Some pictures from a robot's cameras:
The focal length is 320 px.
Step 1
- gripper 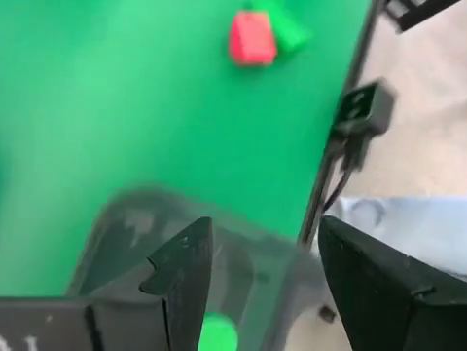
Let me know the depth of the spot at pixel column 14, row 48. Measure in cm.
20.9
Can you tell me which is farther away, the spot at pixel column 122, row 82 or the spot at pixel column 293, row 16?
spot at pixel column 293, row 16
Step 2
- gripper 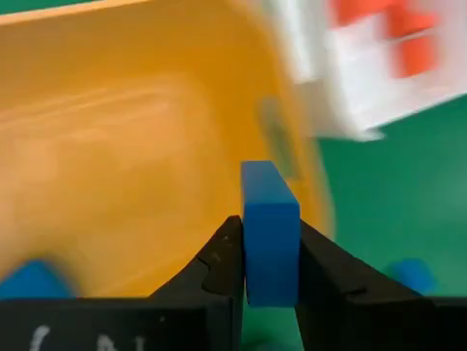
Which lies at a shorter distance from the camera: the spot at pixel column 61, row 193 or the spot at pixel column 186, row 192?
spot at pixel column 61, row 193
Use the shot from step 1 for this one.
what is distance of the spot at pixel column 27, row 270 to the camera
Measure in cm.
19.7
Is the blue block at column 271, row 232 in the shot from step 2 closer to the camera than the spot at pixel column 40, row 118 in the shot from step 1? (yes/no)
Yes
